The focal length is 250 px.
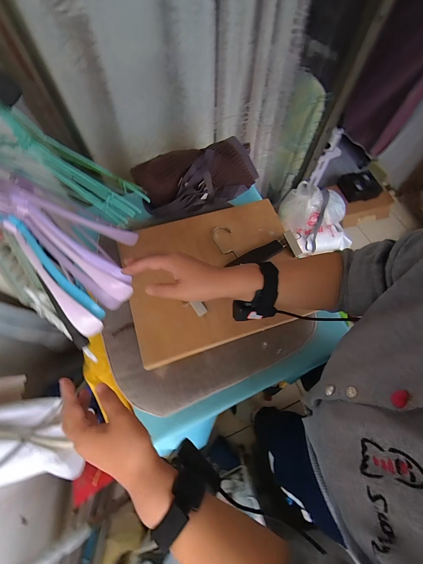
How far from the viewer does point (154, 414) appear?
0.47m

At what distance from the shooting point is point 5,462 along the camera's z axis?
459mm

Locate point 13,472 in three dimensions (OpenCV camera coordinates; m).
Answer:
(-0.382, 0.368, 0.477)

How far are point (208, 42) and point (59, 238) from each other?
2.202ft

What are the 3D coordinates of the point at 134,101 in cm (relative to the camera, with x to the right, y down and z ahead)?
(-22.4, -52.5, 71.8)

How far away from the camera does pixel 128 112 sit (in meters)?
0.75

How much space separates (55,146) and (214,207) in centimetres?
35.7

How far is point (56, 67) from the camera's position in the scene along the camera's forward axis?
2.161ft

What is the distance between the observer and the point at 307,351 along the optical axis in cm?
51.7

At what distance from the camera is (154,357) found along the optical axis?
458 mm

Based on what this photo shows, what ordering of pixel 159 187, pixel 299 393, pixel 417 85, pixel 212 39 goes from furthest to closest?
1. pixel 417 85
2. pixel 299 393
3. pixel 212 39
4. pixel 159 187

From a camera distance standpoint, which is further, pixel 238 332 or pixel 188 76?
pixel 188 76

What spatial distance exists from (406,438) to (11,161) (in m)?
0.76

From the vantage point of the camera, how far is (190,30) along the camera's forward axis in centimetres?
62.8

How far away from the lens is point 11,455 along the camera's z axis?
472 mm

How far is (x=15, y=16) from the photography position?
0.44 metres

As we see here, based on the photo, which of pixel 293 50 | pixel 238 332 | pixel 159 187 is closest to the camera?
pixel 238 332

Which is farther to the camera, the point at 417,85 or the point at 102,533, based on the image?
the point at 417,85

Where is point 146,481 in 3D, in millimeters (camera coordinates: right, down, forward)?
(-68, 208, 257)

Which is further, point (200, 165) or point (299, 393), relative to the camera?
point (299, 393)

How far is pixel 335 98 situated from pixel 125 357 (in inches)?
41.81

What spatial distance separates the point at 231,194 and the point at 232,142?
121 millimetres

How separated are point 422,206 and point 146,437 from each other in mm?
1964
